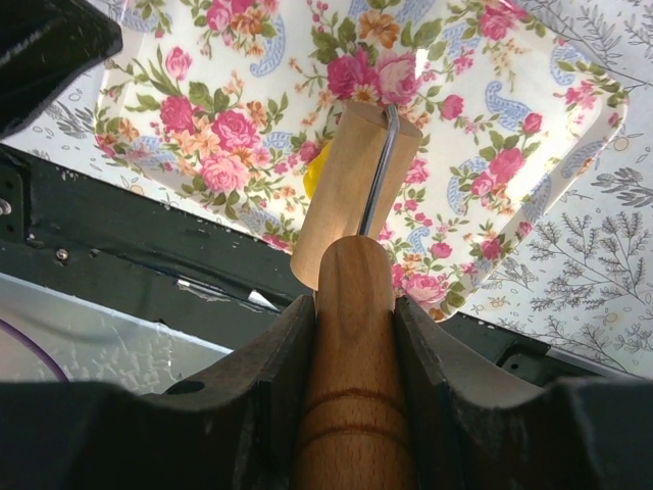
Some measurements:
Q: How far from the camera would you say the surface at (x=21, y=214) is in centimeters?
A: 36.3 cm.
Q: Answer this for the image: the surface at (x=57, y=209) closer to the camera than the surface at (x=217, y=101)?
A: Nope.
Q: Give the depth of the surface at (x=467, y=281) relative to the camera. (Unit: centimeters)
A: 34.4 cm.
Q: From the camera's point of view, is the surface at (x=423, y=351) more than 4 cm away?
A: Yep.
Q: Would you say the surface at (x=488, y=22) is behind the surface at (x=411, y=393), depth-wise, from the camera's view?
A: Yep.
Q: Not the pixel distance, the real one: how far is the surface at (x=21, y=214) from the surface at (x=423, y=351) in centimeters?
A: 37.7 cm.
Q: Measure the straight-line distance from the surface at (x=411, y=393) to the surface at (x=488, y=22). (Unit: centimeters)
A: 23.8 cm.
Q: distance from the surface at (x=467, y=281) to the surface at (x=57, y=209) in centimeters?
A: 33.1 cm.
